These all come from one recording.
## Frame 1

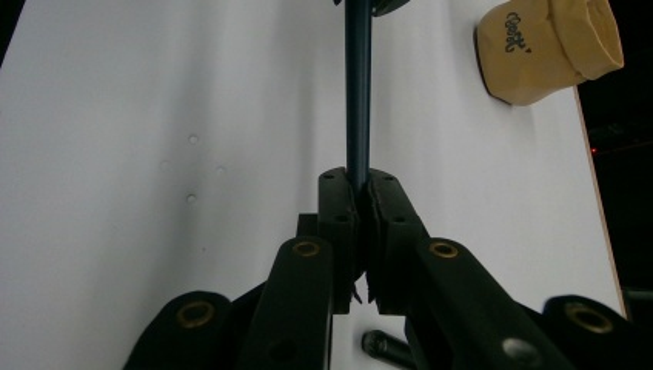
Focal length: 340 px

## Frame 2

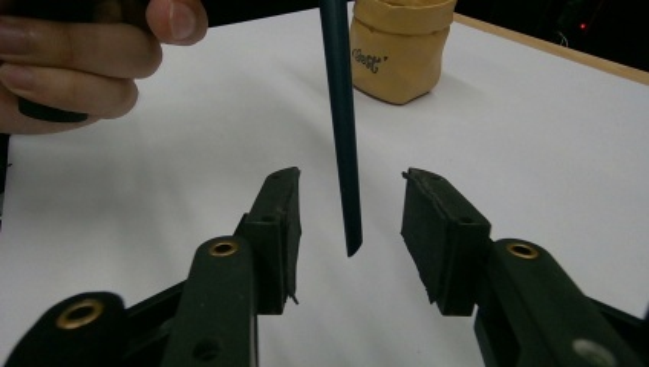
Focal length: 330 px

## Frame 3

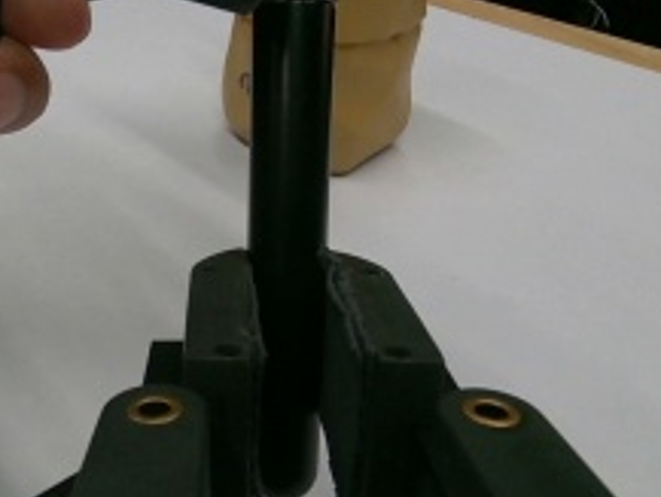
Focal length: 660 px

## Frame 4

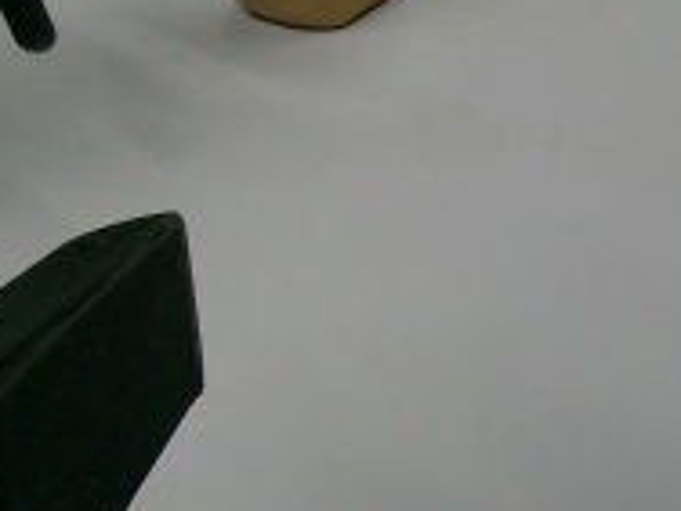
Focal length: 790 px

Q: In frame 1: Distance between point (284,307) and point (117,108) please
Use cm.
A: 9.5
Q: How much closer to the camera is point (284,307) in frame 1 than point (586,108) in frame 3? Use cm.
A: 30.9
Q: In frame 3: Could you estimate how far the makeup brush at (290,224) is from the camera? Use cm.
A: 8.6
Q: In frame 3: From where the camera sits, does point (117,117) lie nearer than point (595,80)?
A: Yes
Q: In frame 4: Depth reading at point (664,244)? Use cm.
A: 20.2
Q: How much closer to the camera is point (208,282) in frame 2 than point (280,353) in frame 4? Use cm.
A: 15.1
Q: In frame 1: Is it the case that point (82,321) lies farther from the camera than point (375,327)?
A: No
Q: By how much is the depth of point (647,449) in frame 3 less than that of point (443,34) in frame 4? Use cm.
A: 12.9
